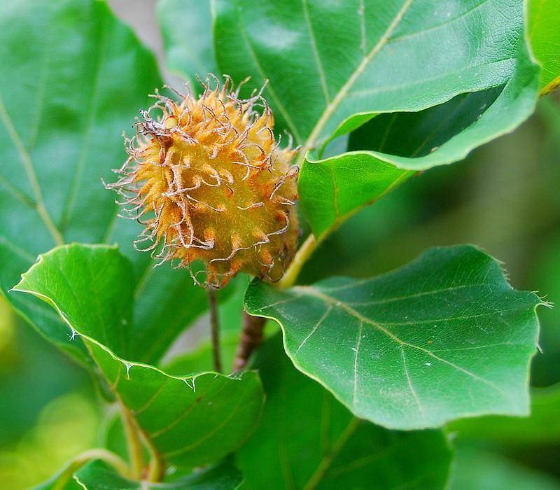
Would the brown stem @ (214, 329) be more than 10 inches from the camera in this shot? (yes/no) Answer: No.
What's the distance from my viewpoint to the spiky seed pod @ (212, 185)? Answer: Approximately 4.3 inches.
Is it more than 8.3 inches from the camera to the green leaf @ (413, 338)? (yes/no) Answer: No.
